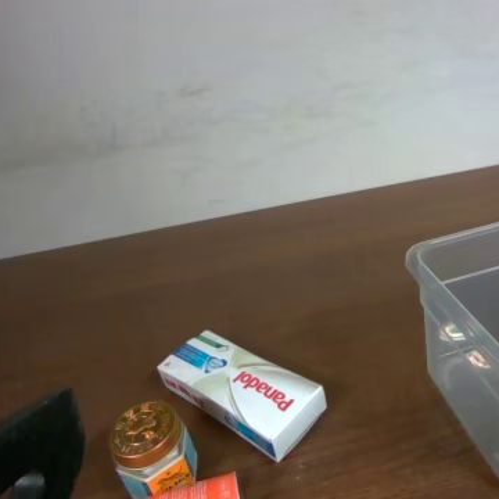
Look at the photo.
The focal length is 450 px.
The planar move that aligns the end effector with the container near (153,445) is 80 mm left and 127 mm down.
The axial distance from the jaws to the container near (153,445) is 99 mm.
